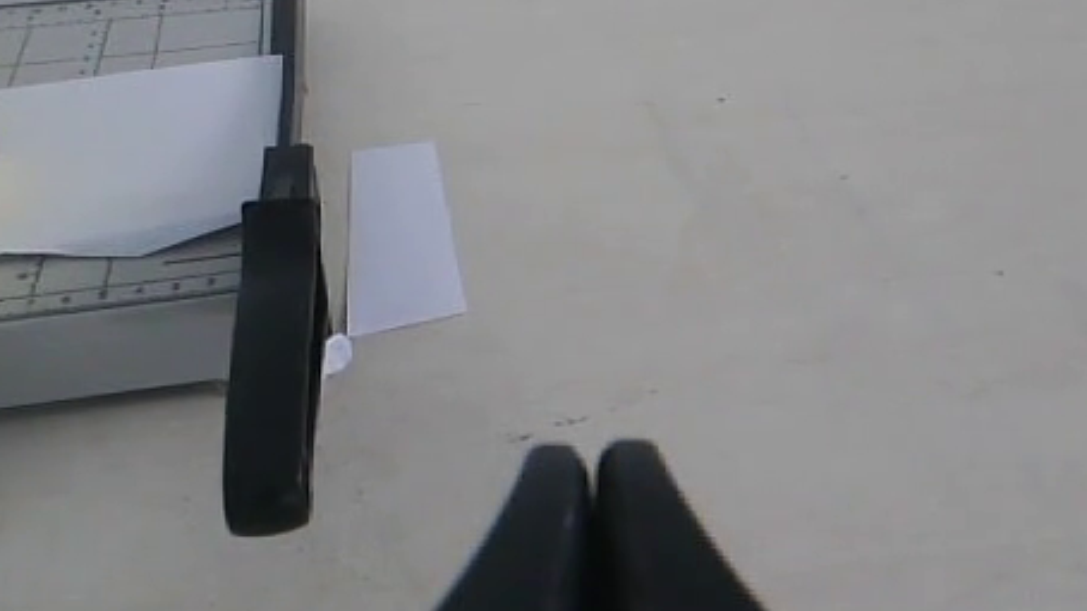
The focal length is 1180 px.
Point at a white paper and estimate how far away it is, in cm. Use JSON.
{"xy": [401, 267], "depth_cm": 41.5}
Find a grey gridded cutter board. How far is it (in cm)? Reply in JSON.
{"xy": [3, 331], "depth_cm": 33.9}
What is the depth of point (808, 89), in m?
0.508
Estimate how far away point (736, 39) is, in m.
0.543
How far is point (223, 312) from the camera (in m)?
0.350
